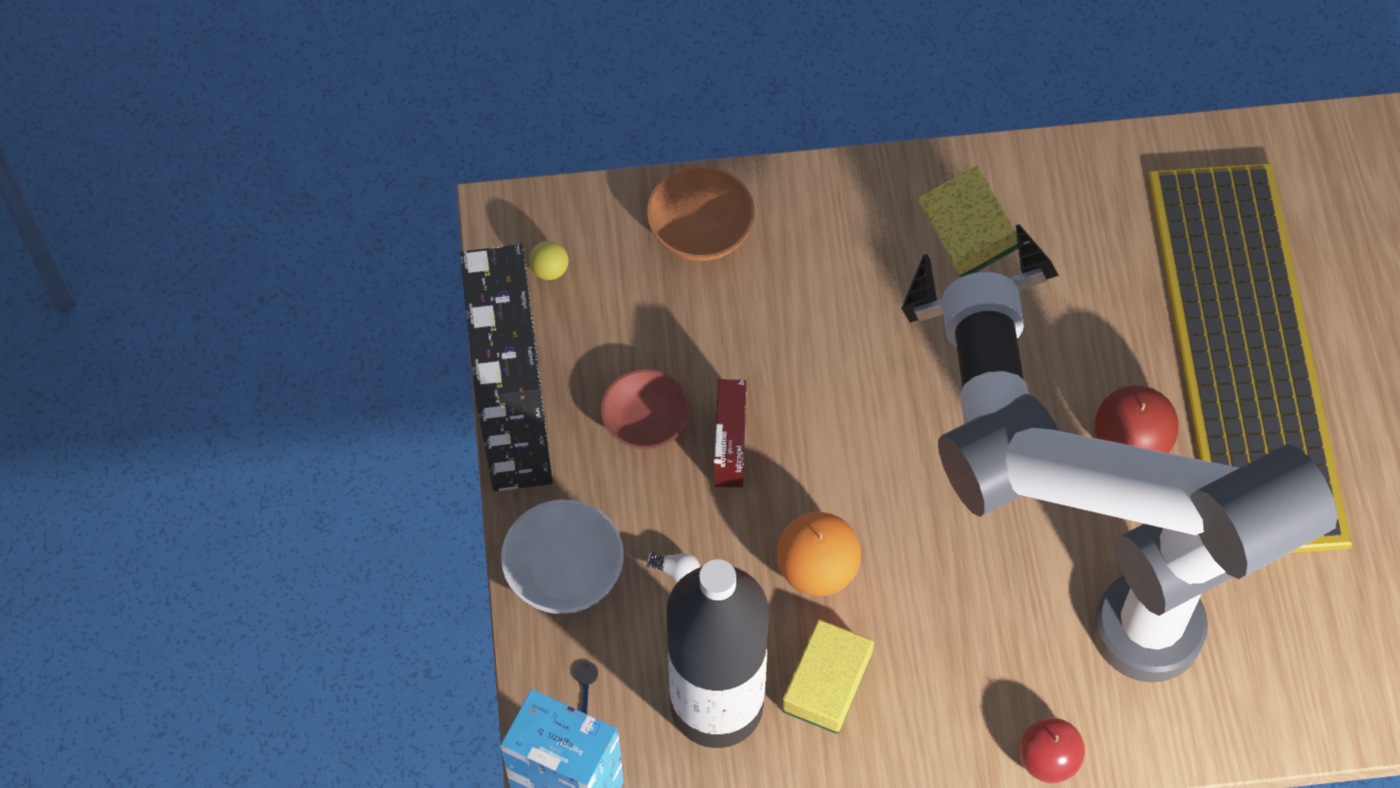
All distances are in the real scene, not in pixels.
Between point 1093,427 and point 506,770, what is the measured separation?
0.69 m

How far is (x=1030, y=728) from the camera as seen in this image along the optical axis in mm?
2273

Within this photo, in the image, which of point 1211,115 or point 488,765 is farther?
point 488,765

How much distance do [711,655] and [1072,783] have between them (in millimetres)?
411

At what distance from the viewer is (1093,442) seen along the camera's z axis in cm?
209.0

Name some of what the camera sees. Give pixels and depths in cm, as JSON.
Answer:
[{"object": "bottle", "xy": [717, 654], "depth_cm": 209.9}, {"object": "box", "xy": [730, 433], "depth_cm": 238.5}]

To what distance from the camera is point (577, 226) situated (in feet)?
8.41

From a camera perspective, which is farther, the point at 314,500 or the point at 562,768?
the point at 314,500

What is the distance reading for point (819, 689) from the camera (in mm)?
2297

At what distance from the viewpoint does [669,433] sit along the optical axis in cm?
244.7

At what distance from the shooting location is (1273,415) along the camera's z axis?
8.030 ft

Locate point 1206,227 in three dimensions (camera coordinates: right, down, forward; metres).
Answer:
(0.520, -0.171, 2.543)

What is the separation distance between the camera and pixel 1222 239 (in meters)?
2.54

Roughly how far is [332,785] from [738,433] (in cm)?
108.1

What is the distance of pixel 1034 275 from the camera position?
7.424 feet

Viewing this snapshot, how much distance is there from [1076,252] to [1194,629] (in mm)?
437

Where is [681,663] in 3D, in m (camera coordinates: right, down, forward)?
(-0.016, 0.234, 2.147)

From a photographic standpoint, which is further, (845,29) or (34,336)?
(845,29)
